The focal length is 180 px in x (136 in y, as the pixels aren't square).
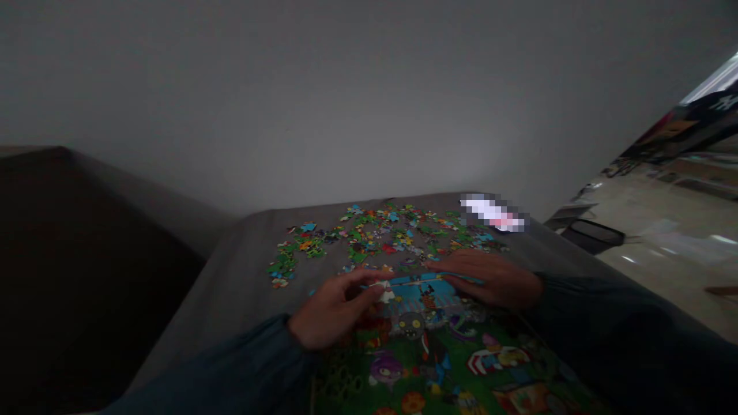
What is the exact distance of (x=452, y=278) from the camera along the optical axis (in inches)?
9.89

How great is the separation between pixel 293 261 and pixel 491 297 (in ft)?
1.007

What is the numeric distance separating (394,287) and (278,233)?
0.274 metres

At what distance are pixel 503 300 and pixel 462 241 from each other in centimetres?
18.1

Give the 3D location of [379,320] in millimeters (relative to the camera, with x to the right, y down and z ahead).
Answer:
(7, 201, 249)

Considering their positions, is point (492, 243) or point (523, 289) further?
point (492, 243)

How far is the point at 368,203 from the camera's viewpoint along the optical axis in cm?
50.2

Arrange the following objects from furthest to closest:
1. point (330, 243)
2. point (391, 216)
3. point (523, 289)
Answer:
point (391, 216) > point (330, 243) > point (523, 289)

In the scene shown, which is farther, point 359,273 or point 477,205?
point 477,205

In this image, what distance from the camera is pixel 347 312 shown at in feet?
0.614

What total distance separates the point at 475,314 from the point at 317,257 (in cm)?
27.1

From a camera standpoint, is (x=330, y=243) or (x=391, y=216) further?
(x=391, y=216)

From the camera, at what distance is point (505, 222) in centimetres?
45.1

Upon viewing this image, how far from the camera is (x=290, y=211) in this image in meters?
0.469

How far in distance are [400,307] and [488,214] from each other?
37.2cm

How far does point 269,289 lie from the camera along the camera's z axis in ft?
0.930

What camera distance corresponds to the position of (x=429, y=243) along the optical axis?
1.248 feet

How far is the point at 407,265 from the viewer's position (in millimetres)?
331

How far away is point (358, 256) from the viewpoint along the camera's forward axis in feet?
1.143

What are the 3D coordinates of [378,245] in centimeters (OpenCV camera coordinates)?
(0.8, 9.8, 37.1)

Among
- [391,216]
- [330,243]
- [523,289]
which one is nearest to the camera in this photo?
[523,289]

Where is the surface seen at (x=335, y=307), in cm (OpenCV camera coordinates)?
(-4.0, 13.4, 18.8)

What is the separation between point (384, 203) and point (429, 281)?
0.276m
